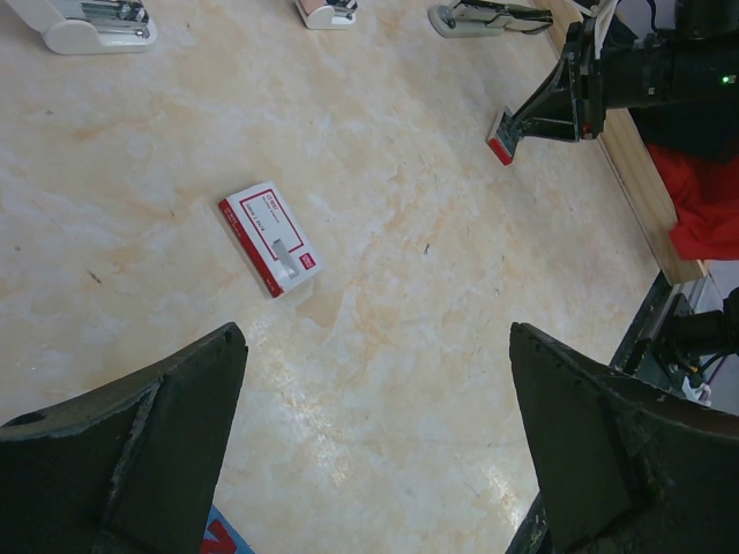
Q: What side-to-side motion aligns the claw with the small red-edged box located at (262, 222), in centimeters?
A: Looks like 7.3 centimeters to the left.
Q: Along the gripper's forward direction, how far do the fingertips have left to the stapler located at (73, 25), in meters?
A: About 0.170 meters along the axis.
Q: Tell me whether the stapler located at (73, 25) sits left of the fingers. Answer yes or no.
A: Yes
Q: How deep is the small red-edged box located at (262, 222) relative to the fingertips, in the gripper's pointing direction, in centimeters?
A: The small red-edged box located at (262, 222) is 12.7 centimeters ahead.
